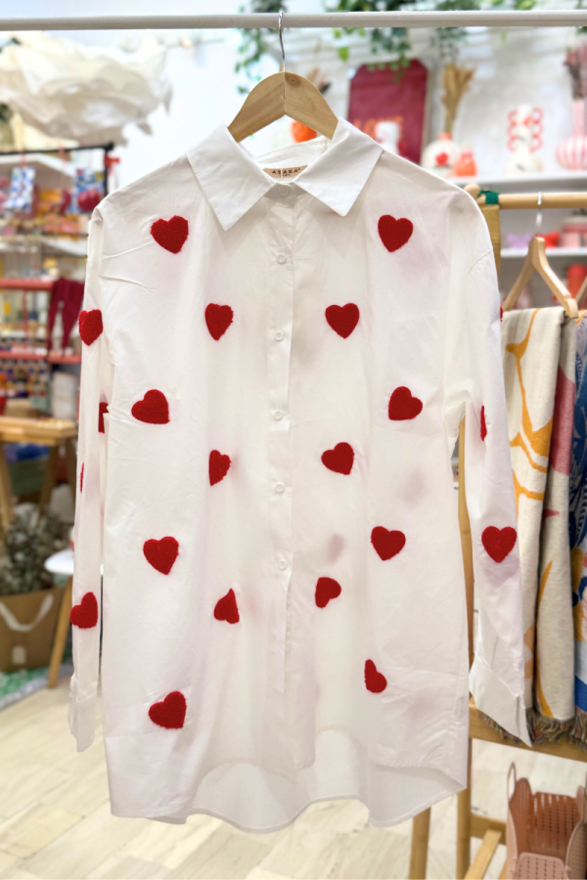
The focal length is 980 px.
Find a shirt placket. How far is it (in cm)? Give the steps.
Pixel: (279, 416)
Opposite edges: (279, 185), (279, 689)
Apparent size = 689 - 185 = 504 px
Real size ≈ 58.2 cm
Distance = focal length × real size / apparent size = 980 × 58.2 / 504 = 113.2 cm
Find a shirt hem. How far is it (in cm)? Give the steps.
Pixel: (298, 813)
Opposite edges: (116, 815), (463, 789)
Apparent size = √((463 - 116)² + (815 - 789)²) = 348 px
Real size ≈ 40.7 cm
Distance = focal length × real size / apparent size = 980 × 40.7 / 348 = 114.6 cm
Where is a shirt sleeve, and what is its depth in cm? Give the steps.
Pixel: (88, 500)
Opposite edges: (80, 750), (96, 210)
Apparent size = √((96 - 80)² + (750 - 210)²) = 540 px
Real size ≈ 61.9 cm
Distance = focal length × real size / apparent size = 980 × 61.9 / 540 = 112.3 cm
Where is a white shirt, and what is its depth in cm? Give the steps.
Pixel: (291, 488)
Opposite edges: (281, 825), (295, 146)
Apparent size = √((295 - 281)² + (825 - 146)²) = 679 px
Real size ≈ 78.5 cm
Distance = focal length × real size / apparent size = 980 × 78.5 / 679 = 113.3 cm
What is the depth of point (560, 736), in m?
1.135
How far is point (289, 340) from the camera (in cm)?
112.7
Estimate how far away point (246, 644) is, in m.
1.183
